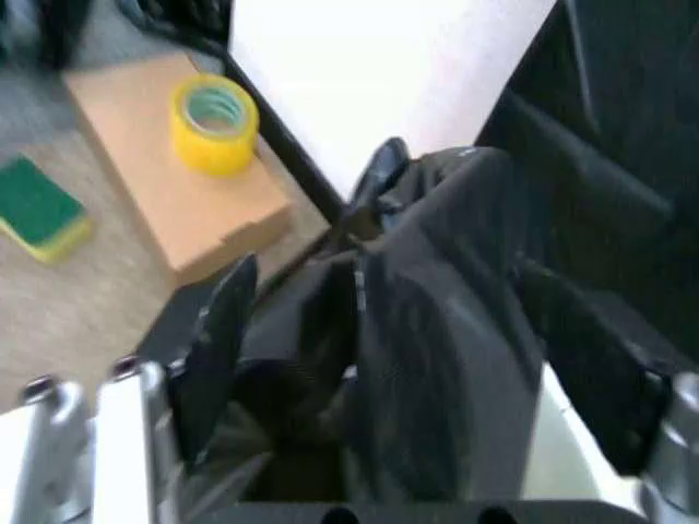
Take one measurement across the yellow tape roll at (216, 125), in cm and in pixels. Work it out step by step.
Actual size ≈ 11.8 cm
Edges: (170, 125), (258, 125)
Size in the image = 258 − 170 = 88 px
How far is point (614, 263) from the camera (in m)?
0.31
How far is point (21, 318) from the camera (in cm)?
39.3
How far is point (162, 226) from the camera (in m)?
0.44
